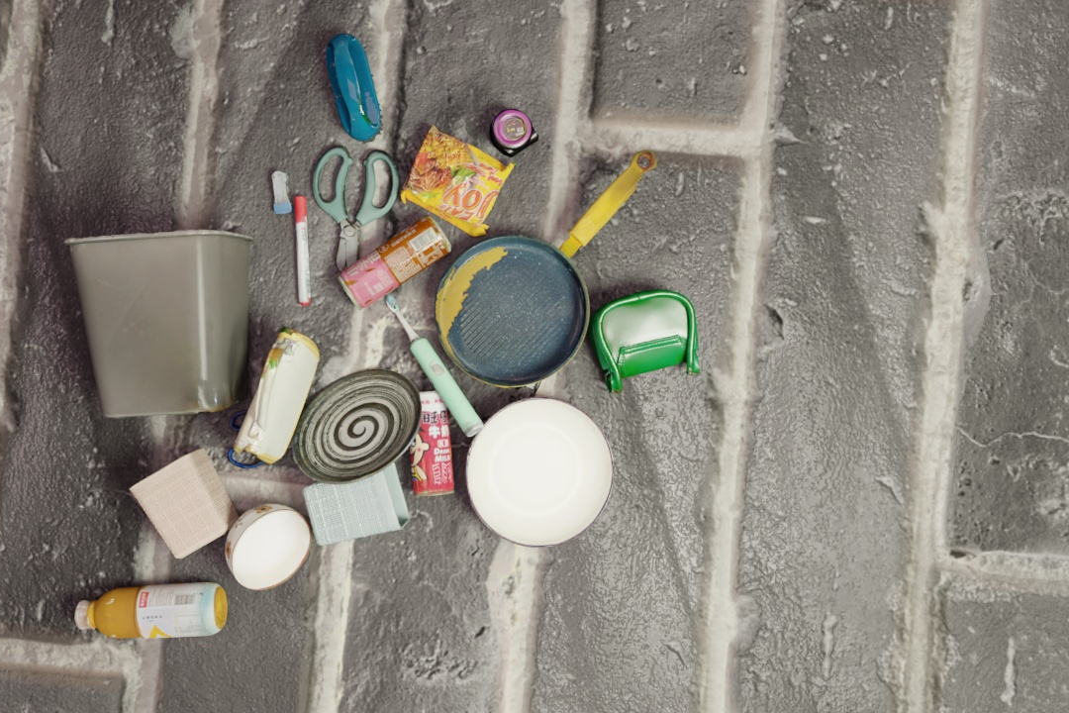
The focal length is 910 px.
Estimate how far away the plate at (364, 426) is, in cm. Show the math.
Endpoints: (297, 426), (418, 426)
Physical span ≈ 15.3 cm
Span in the image = 418 − 297 = 121 px
Depth = focal length × physical span / span in the image = 910 × 15.3 / 121 = 115.1 cm
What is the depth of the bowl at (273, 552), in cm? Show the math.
Endpoints: (224, 546), (310, 546)
Physical span ≈ 11.1 cm
Span in the image = 310 − 224 = 86 px
Depth = focal length × physical span / span in the image = 910 × 11.1 / 86 = 117.5 cm
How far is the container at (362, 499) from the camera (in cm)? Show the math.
Endpoints: (309, 518), (403, 493)
Physical span ≈ 12.6 cm
Span in the image = √((403 − 309)² + (518 − 493)²) = 97 px
Depth = focal length × physical span / span in the image = 910 × 12.6 / 97 = 118.2 cm
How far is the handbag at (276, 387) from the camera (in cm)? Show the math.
Endpoints: (305, 335), (257, 459)
Physical span ≈ 16.5 cm
Span in the image = √((305 − 257)² + (459 − 335)²) = 133 px
Depth = focal length × physical span / span in the image = 910 × 16.5 / 133 = 112.9 cm
